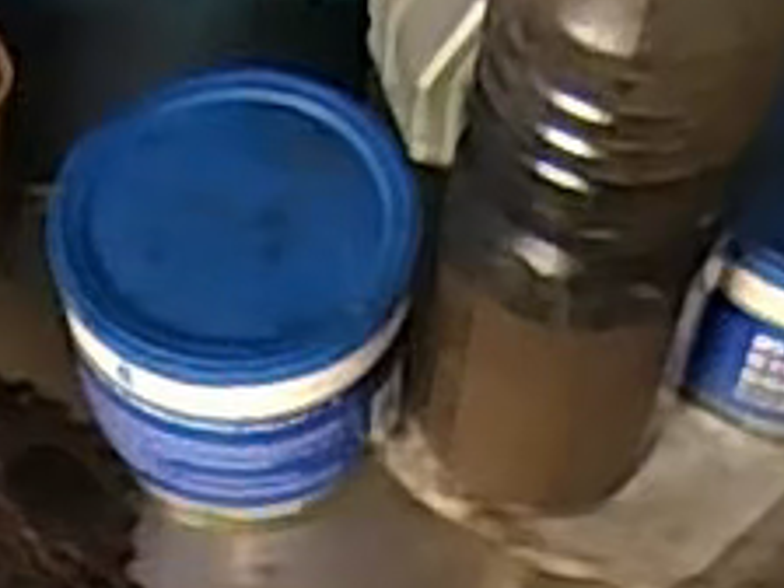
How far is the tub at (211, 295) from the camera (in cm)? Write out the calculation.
Endpoints: (240, 68), (240, 522)
Physical span ≈ 13.6 cm
Span in pixels = 522 − 68 = 454 px
Focal length ≈ 2170 px
Depth = focal length × physical span ÷ span in pixels = 2170 × 13.6 ÷ 454 = 65.0 cm
